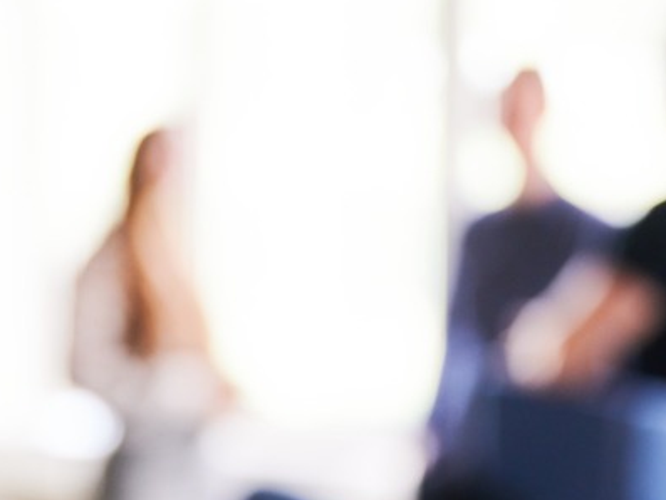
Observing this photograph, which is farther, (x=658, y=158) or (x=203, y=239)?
(x=203, y=239)

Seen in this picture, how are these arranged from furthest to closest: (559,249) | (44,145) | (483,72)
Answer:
(44,145) → (483,72) → (559,249)

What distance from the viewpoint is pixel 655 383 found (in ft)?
7.38

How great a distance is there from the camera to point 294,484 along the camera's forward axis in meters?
4.03

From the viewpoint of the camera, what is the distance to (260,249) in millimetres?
4335

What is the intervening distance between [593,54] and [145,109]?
1.57m

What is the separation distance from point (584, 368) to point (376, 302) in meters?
1.86

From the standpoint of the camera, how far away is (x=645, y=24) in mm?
3618

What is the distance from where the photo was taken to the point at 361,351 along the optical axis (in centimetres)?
417

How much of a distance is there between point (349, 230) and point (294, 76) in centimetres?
50

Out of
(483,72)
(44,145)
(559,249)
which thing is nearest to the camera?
(559,249)

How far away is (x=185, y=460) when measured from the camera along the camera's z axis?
336cm

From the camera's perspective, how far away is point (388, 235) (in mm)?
4109

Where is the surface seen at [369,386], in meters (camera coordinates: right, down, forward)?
(0.11, 0.40, 4.15)

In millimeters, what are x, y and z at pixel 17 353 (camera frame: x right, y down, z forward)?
(-1027, 336, 4670)

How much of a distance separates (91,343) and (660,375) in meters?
1.54

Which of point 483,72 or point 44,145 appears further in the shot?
point 44,145

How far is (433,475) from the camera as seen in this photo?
10.6 ft

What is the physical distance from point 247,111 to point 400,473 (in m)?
1.19

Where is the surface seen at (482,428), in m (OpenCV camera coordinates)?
(0.20, 0.24, 1.90)

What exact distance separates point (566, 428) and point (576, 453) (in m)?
0.03

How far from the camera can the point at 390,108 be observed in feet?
13.4

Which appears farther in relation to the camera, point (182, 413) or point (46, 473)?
point (46, 473)
